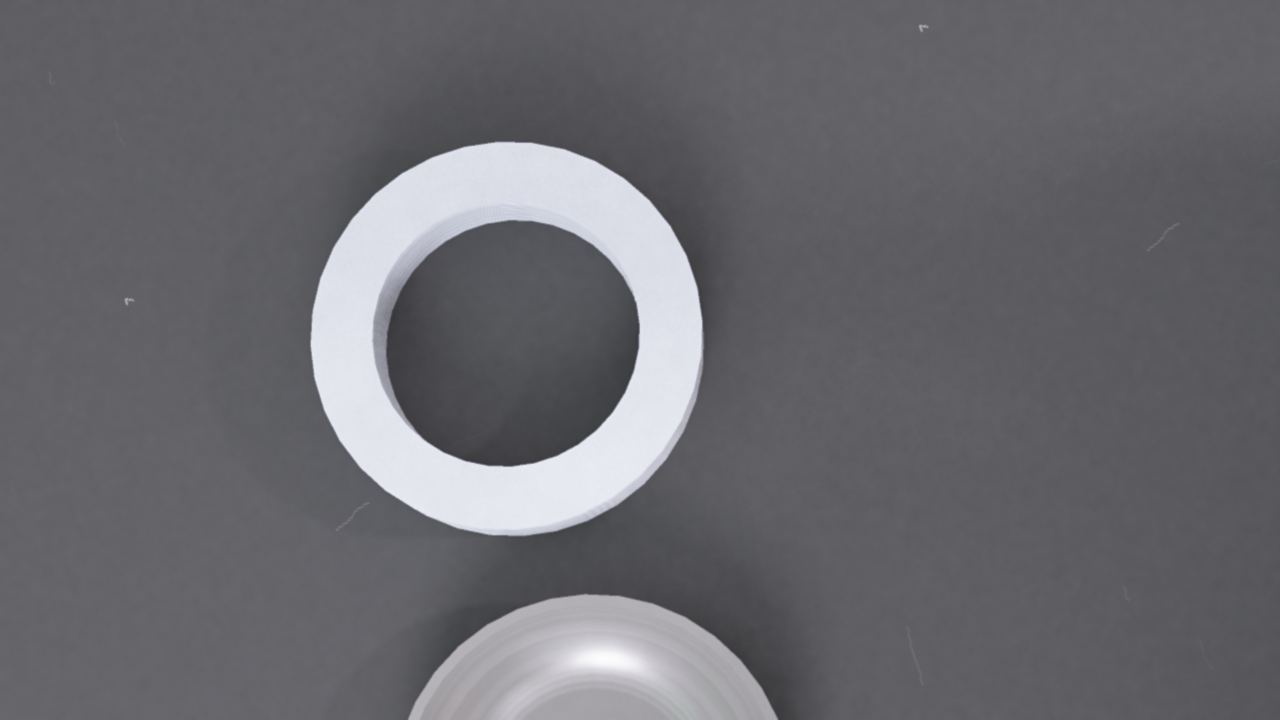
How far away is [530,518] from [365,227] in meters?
0.096

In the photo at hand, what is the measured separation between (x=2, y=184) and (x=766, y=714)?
0.277 meters

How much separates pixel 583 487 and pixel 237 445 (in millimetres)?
107

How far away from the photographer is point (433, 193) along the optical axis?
626mm

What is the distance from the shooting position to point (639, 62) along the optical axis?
65.4 cm

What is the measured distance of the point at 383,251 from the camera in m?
0.624

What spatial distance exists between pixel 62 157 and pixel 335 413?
123 millimetres

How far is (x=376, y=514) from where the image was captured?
0.637 meters

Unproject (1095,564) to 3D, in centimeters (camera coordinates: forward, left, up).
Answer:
(62.5, -13.0, -5.8)

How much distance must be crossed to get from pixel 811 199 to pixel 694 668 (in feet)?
0.465

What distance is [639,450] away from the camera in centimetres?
61.2

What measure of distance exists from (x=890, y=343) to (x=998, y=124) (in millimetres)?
73

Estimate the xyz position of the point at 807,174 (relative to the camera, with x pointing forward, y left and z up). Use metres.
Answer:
(0.646, -0.049, 0.055)

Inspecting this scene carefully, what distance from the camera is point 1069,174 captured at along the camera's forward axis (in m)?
0.642

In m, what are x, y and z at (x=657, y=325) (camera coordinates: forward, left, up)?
(0.617, -0.005, 0.010)

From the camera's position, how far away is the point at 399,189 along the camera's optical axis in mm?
627

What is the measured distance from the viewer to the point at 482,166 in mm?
627

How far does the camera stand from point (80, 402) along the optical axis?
0.646 meters
